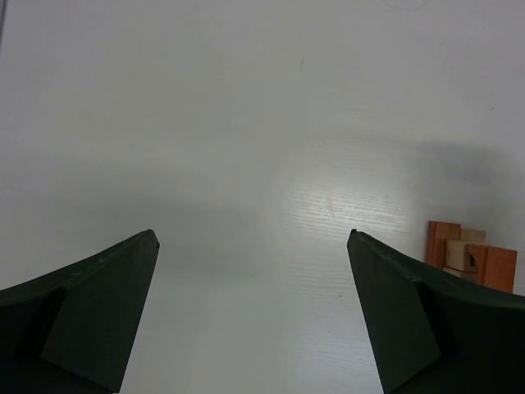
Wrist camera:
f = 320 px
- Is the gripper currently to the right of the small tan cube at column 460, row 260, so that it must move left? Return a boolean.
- false
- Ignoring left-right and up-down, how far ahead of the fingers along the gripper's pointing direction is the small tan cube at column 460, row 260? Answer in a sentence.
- That'd be 8.0 centimeters.
